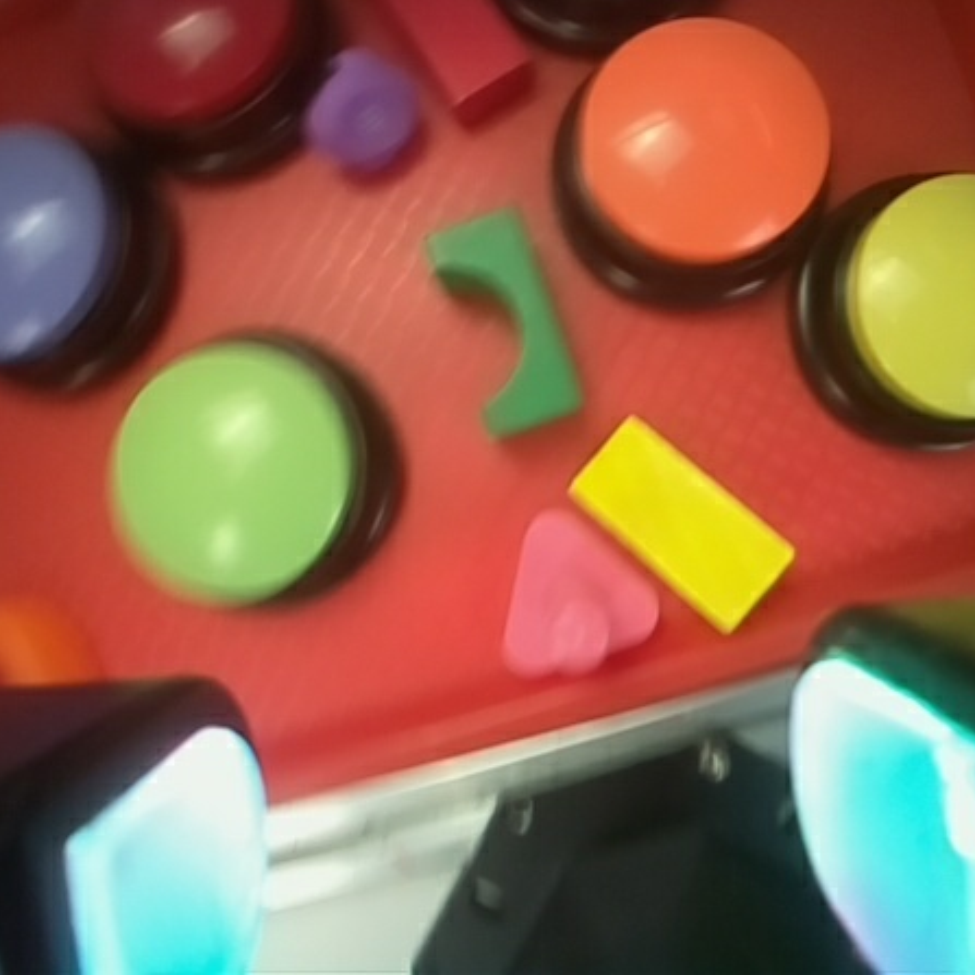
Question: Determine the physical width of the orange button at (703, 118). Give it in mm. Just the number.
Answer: 71

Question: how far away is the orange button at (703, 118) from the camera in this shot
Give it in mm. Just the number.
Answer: 200

